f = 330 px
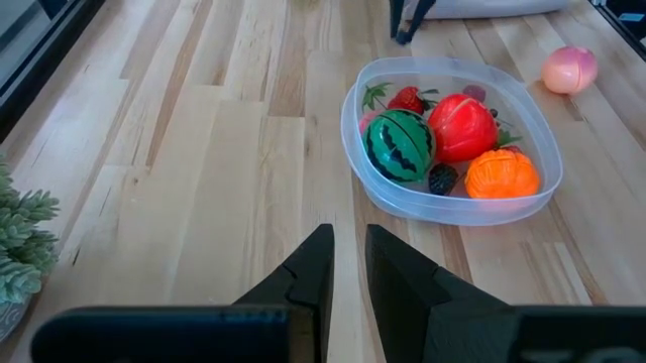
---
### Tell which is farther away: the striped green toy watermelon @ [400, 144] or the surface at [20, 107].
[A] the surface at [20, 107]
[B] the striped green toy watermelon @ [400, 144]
[A] the surface at [20, 107]

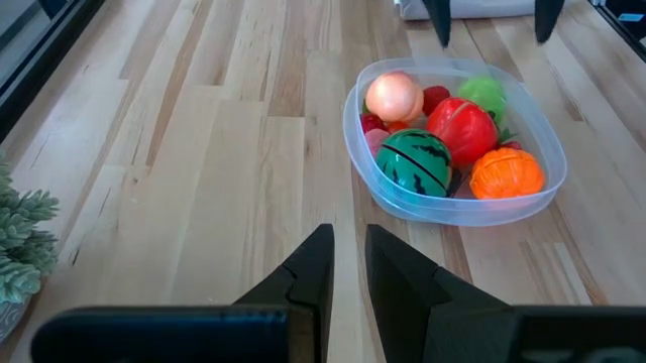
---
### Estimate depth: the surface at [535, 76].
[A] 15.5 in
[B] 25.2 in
[A] 15.5 in

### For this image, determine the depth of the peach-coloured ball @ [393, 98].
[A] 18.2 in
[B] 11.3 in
[B] 11.3 in

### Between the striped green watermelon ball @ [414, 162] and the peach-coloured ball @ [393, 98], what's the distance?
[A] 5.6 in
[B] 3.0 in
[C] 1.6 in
[B] 3.0 in

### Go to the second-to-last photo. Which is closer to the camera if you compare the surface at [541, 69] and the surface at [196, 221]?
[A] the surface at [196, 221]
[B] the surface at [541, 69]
[A] the surface at [196, 221]

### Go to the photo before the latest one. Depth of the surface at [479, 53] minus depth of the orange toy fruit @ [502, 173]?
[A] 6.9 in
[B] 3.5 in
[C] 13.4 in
[A] 6.9 in

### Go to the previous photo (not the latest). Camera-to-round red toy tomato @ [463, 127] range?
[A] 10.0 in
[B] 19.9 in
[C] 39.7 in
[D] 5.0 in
[A] 10.0 in

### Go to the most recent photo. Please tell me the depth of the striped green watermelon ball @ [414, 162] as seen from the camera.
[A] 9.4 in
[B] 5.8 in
[A] 9.4 in

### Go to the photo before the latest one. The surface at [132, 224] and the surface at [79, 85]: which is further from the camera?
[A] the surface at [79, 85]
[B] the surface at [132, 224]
[A] the surface at [79, 85]

